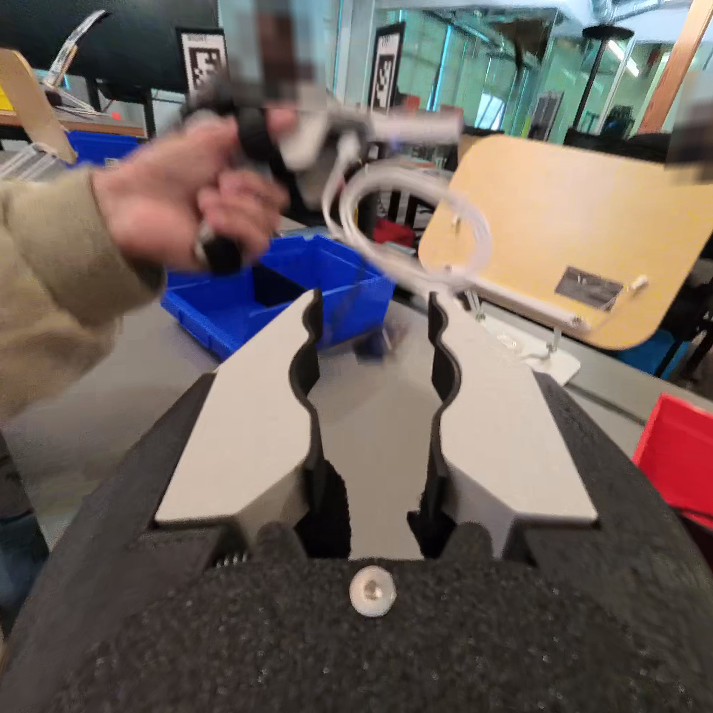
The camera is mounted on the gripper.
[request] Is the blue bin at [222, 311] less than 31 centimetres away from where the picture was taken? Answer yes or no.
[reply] no
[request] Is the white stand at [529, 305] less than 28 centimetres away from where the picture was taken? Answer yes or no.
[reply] no
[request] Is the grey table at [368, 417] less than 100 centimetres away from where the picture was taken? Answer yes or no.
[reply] yes
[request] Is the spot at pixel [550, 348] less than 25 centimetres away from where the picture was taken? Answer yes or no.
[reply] no
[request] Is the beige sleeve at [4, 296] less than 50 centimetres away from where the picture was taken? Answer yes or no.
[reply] yes
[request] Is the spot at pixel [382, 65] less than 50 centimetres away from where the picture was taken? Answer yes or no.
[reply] no
